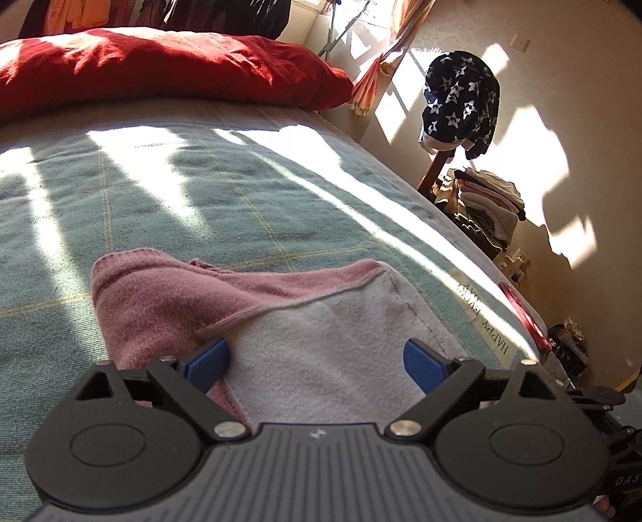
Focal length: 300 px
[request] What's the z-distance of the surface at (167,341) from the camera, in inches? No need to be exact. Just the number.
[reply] 5
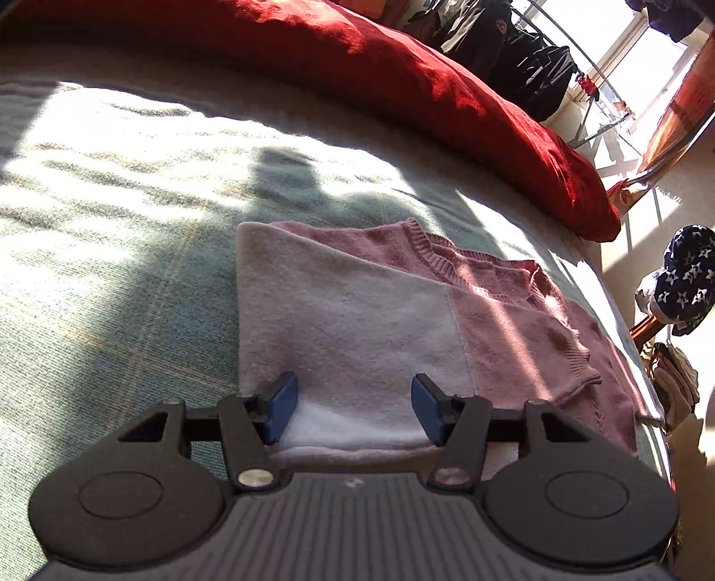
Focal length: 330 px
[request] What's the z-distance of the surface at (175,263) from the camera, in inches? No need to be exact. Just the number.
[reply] 7
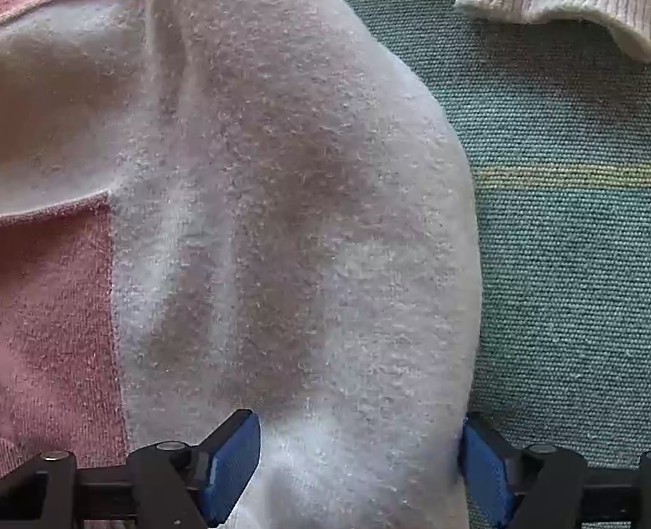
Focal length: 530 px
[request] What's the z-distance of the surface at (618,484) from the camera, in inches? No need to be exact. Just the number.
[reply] 3
